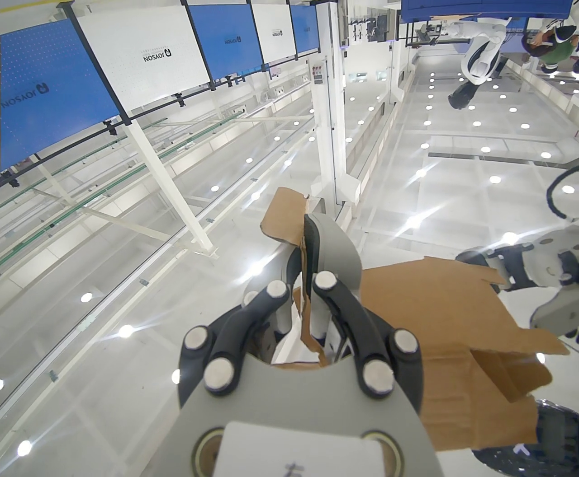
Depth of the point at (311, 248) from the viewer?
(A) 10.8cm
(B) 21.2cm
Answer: A
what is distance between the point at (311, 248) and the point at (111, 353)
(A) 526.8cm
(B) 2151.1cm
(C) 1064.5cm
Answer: A
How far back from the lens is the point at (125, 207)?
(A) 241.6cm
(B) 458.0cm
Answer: B
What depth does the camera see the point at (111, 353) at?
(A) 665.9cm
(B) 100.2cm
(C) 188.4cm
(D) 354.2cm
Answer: D
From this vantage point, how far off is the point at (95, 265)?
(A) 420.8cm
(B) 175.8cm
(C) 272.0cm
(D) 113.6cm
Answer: A
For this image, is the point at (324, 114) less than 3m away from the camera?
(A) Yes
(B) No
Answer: B
